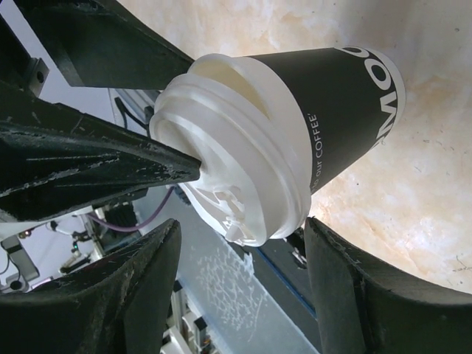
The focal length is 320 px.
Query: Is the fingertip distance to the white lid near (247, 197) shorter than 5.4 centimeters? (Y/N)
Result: Y
